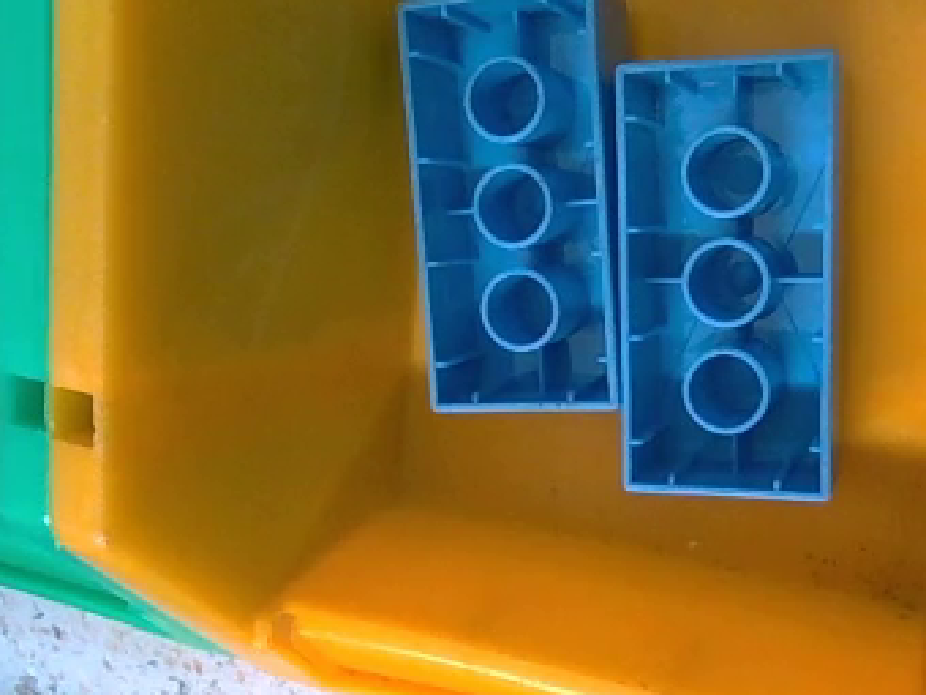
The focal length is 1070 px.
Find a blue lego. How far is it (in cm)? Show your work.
Position in the image: (725, 140)
Endpoints: (728, 61), (728, 494)
Size in pixels = 494 - 61 = 433 px
Physical size ≈ 6.3 cm
Depth = focal length · physical size / size in pixels = 1070 · 6.3 / 433 = 15.6 cm
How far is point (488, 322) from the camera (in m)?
0.168
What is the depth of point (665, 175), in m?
0.163
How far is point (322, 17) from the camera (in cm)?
15.5
